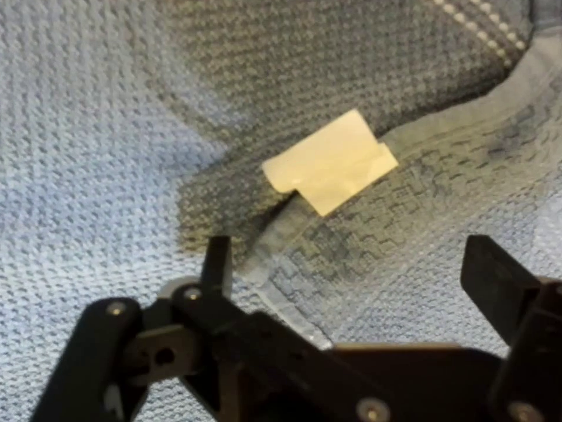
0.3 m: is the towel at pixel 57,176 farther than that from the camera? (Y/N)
N.
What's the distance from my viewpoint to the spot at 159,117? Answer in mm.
~152 mm.
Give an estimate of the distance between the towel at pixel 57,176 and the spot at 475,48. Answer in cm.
~16.4 cm.
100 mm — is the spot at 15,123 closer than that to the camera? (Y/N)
N.
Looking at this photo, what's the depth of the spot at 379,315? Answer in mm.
~204 mm.
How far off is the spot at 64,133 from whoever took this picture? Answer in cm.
~14.9 cm.
